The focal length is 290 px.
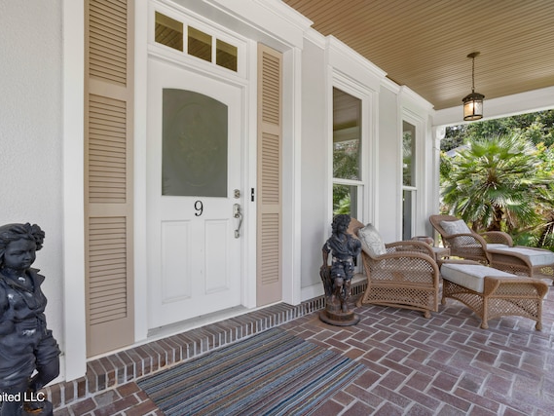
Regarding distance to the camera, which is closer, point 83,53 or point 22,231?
point 22,231

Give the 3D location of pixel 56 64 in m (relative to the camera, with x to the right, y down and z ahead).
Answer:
(-1.24, -0.80, 1.62)

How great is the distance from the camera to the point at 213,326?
2314 mm

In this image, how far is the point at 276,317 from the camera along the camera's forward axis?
2634 millimetres

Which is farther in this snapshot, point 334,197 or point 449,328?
point 334,197

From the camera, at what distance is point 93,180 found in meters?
1.78

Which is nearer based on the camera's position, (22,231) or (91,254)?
(22,231)

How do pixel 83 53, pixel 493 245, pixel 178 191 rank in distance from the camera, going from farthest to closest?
pixel 493 245 → pixel 178 191 → pixel 83 53

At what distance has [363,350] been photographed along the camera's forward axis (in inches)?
88.3

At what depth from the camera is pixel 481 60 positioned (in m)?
3.85

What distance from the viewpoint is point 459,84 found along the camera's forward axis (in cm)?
460

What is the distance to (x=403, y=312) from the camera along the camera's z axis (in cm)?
307

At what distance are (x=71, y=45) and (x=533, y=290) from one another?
12.9ft

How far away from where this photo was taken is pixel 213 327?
7.53 ft

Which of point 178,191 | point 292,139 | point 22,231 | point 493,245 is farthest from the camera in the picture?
point 493,245

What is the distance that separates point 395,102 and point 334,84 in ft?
5.38

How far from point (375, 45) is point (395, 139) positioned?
5.08ft

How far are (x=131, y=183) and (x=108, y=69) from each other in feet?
2.38

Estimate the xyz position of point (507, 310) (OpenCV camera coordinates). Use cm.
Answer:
(210, 93, 272)

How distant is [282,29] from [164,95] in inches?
52.3

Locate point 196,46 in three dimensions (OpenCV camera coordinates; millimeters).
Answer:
(-657, -1312, 2364)

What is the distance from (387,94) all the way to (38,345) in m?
4.72

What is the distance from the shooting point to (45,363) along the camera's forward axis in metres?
1.12
